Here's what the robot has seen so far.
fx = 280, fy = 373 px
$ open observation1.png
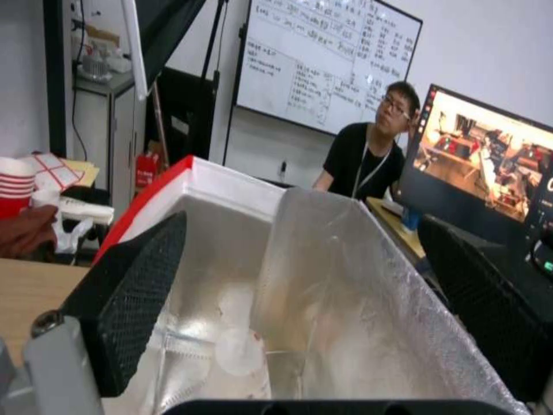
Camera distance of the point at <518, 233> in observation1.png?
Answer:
103.8 centimeters
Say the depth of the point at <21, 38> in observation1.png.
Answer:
84.0 centimeters
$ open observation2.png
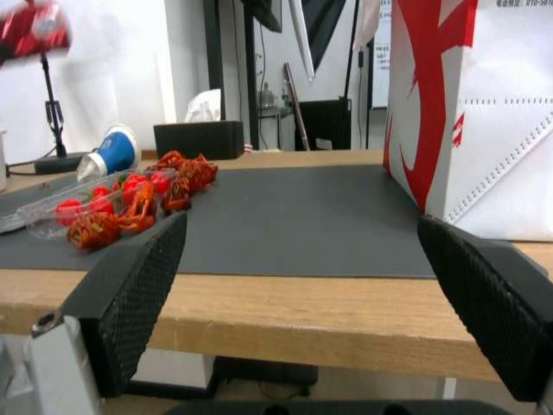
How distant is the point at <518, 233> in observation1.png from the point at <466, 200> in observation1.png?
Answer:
18.6 centimeters
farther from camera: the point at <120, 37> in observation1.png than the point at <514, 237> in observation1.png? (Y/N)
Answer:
Y
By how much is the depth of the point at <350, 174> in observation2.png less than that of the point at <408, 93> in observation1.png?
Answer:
94.3 centimeters
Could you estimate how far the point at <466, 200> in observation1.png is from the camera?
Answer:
111.6 centimeters
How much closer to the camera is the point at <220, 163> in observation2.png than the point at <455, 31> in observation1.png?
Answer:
186.5 centimeters
